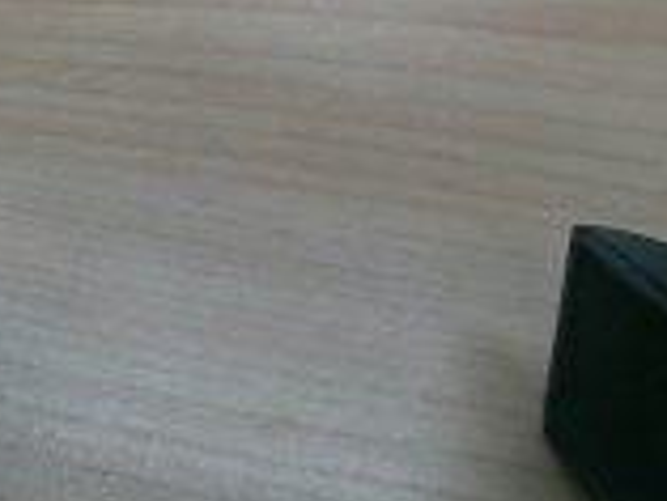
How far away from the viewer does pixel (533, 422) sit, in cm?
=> approx. 11.0 centimetres
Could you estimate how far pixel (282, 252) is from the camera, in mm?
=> approx. 115 millimetres
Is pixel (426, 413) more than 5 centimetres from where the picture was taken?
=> yes
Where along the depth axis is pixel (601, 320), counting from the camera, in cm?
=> approx. 8.9 centimetres
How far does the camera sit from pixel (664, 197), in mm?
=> approx. 128 millimetres
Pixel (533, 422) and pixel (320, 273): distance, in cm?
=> approx. 2.9 centimetres
